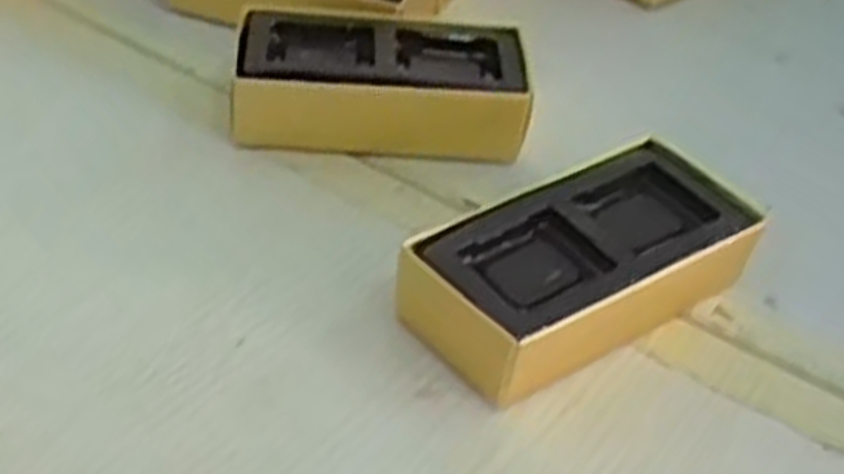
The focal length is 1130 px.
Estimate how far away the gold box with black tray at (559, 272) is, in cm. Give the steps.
Endpoints: (422, 342), (723, 184)
True size ≈ 11.5 cm
Apparent size = √((723 − 422)² + (342 − 184)²) = 340 px
Depth = focal length × true size ÷ apparent size = 1130 × 11.5 ÷ 340 = 38.2 cm
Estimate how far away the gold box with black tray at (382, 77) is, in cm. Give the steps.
Endpoints: (233, 77), (533, 97)
True size ≈ 12.1 cm
Apparent size = √((533 − 233)² + (97 − 77)²) = 301 px
Depth = focal length × true size ÷ apparent size = 1130 × 12.1 ÷ 301 = 45.4 cm
